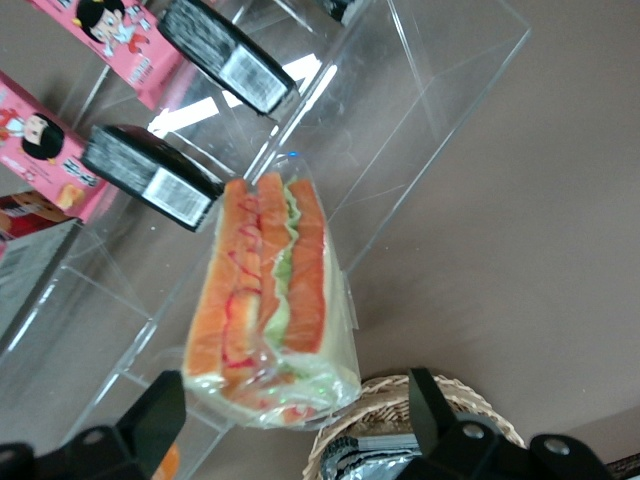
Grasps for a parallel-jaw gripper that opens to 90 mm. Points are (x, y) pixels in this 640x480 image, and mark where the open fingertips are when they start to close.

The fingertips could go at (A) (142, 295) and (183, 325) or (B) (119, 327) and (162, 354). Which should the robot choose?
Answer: B

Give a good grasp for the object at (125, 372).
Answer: [[120, 341], [150, 358]]

